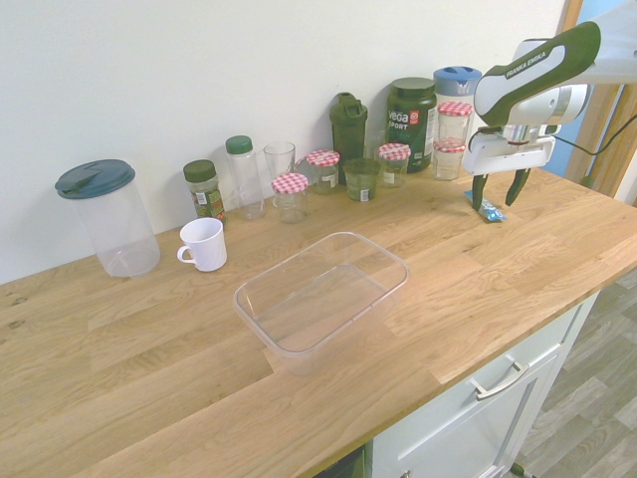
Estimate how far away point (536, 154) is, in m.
0.824
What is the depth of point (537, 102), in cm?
63.0
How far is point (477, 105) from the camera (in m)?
0.675
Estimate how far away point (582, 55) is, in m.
0.476
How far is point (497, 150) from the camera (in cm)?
79.4
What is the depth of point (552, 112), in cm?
64.2
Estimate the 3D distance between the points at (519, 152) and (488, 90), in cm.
22.4
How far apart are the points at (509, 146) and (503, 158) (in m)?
0.026
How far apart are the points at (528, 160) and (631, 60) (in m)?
0.389
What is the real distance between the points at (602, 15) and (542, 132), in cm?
32.6
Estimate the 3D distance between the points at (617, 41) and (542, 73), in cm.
9.3
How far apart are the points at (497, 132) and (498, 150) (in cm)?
3.6
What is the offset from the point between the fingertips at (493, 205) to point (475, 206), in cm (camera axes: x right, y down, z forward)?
-4.7, 0.3, -1.3
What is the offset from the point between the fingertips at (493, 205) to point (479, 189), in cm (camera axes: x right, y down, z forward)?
-5.3, -3.0, -5.1
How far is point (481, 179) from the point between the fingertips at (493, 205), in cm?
9.9
